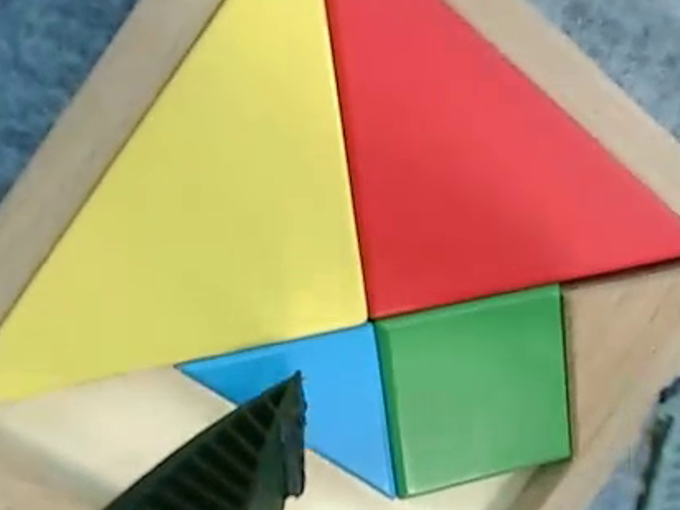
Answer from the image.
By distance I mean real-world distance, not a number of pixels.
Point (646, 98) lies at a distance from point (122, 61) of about 9.8 cm.
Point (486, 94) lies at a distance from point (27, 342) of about 8.5 cm.
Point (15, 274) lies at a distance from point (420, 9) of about 7.7 cm.
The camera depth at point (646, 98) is 14.8 cm.
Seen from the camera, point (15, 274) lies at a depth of 11.5 cm.
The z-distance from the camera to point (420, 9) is 12.3 cm.
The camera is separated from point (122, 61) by 11.4 cm.
